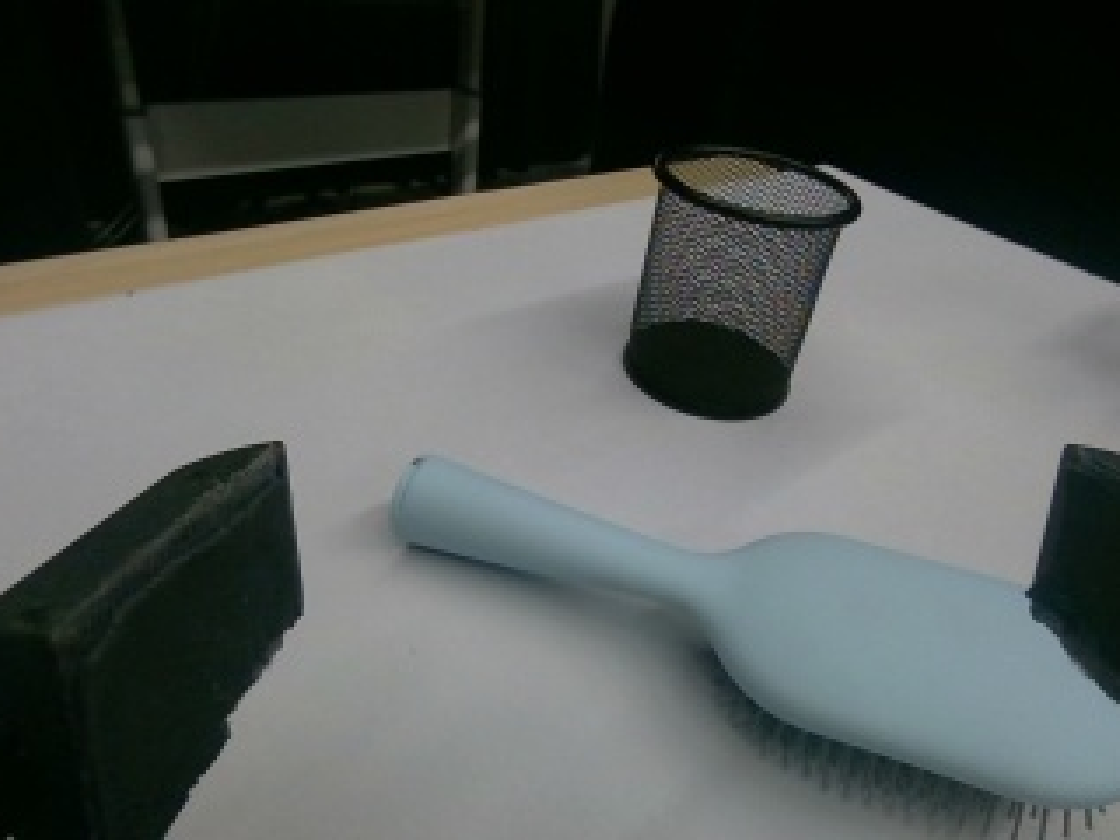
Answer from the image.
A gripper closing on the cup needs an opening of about 7.7cm.
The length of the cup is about 12.7cm.
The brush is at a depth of 20.0cm.
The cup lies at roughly 30.7cm from the camera.
